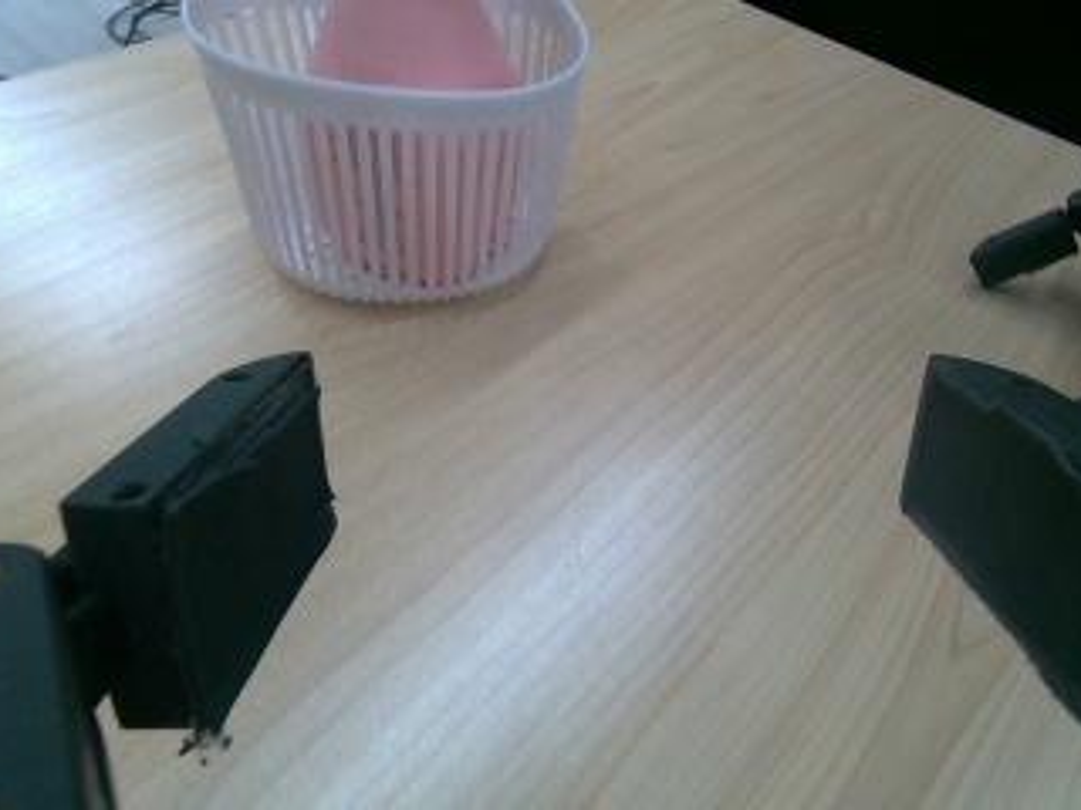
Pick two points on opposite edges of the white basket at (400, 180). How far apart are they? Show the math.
True size: about 11.7 cm
Edges: (231, 151), (565, 151)
Size in pixels = 565 - 231 = 334 px
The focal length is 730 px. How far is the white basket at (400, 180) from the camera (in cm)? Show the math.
Distance = focal length * true size / size in pixels = 730 * 11.7 / 334 = 25.6 cm
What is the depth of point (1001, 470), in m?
0.084
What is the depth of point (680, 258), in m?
0.332
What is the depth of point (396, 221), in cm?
25.7
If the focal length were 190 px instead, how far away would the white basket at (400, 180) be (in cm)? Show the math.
Distance = focal length * true size / size in pixels = 190 * 11.7 / 334 = 6.7 cm
